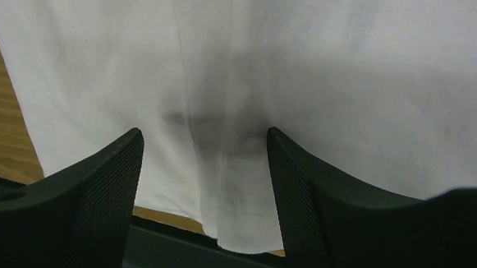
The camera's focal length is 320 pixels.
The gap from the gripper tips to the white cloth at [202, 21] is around 52 millimetres.
